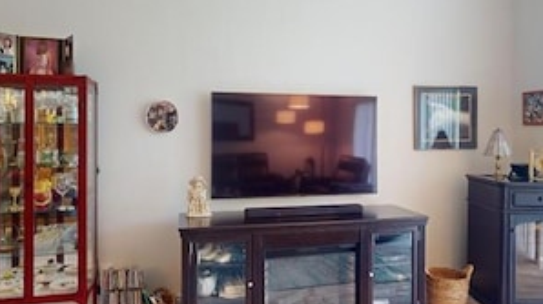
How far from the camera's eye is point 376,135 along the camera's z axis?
427 centimetres

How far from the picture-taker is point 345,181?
4.17m

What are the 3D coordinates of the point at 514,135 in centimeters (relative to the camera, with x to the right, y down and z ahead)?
(221, -14, 457)

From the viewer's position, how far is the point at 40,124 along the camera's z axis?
11.4 ft

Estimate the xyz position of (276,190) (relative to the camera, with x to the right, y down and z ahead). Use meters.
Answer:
(0.04, 0.31, 4.03)

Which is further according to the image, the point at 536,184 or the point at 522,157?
the point at 522,157

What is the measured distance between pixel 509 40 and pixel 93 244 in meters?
3.98

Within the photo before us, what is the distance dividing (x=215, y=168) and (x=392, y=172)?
1539mm

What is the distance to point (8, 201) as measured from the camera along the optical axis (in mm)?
3508

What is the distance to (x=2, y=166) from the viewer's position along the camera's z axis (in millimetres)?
3510

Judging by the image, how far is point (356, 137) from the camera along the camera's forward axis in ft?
13.7

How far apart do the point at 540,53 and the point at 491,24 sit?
0.51 m

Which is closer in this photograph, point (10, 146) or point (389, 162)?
point (10, 146)

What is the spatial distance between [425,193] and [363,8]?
170 cm

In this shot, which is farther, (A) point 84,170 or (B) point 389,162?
(B) point 389,162

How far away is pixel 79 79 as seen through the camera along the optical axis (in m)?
3.42

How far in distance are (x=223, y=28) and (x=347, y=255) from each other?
2.01 meters

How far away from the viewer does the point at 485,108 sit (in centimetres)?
456

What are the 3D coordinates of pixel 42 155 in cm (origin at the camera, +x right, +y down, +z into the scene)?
(-156, 3, 348)

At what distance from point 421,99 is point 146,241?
2.61m

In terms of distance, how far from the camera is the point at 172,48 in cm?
395
